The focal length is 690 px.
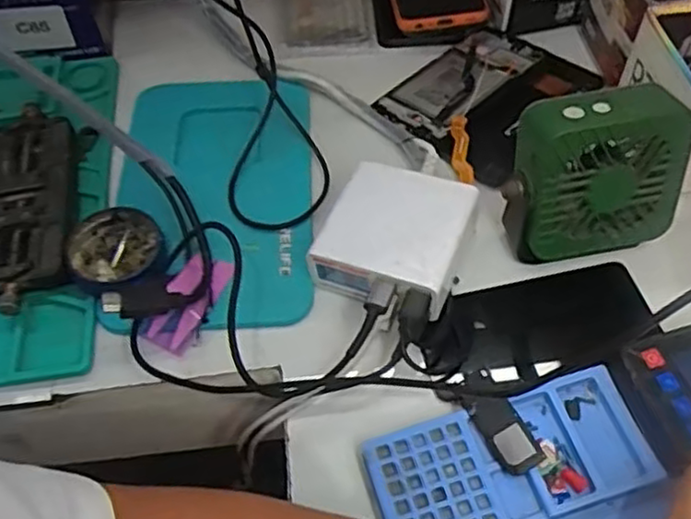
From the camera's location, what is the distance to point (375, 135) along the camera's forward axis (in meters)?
0.518

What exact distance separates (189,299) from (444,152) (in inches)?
8.59

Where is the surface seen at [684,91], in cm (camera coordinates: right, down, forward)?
(22.4, -11.1, 45.0)

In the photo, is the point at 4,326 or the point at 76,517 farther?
the point at 4,326

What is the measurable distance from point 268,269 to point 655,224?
0.254m

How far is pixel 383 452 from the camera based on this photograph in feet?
1.251

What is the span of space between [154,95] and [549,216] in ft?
1.093

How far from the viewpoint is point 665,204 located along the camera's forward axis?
431 mm

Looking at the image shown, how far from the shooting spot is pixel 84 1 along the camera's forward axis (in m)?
0.539

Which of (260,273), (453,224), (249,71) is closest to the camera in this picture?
(453,224)

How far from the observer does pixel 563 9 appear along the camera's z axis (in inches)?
23.34

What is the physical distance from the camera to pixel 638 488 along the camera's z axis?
1.196ft

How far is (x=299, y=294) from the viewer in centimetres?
45.1

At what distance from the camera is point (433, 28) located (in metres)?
0.567

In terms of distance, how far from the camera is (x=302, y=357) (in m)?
0.432

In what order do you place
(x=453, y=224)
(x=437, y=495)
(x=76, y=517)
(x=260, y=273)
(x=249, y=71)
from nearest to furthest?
1. (x=76, y=517)
2. (x=437, y=495)
3. (x=453, y=224)
4. (x=260, y=273)
5. (x=249, y=71)

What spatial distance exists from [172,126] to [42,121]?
0.095 m

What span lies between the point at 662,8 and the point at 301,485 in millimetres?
403

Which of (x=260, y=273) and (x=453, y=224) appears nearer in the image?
(x=453, y=224)

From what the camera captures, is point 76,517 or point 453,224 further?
point 453,224

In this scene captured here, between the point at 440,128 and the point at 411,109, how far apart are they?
0.108 feet

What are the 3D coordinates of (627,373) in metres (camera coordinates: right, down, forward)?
(0.157, 0.063, 0.379)

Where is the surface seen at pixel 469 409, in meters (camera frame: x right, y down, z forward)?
(0.071, 0.085, 0.392)
